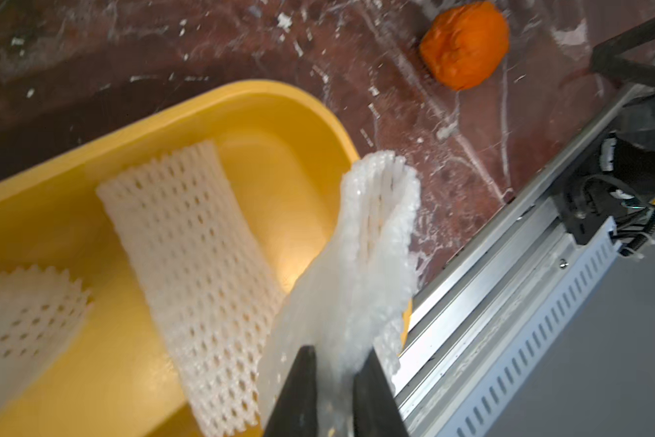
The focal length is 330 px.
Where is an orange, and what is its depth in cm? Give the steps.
Position in the image: (463, 47)
Endpoints: (441, 14), (491, 74)
Apparent span = √((491 - 441)² + (74 - 14)²) = 78 px
Actual span ≈ 5.6 cm
Depth = focal length × actual span / apparent span = 330 × 5.6 / 78 = 23.7 cm
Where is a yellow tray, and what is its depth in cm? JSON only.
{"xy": [102, 414], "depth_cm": 17.9}
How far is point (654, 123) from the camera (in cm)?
14.5
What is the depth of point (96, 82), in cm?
18.7
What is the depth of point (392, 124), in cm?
26.4
